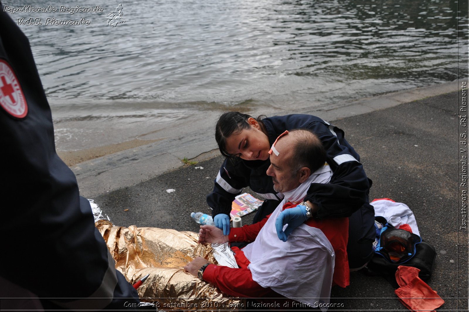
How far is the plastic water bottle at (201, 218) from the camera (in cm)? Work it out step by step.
Edge pixels: (190, 214), (214, 223)
True size ≈ 21.6 cm
Apparent size = √((214 − 190)² + (223 − 214)²) = 26 px
Focal length ≈ 350 px
Depth = focal length × true size ÷ apparent size = 350 × 21.6 ÷ 26 = 290.8 cm
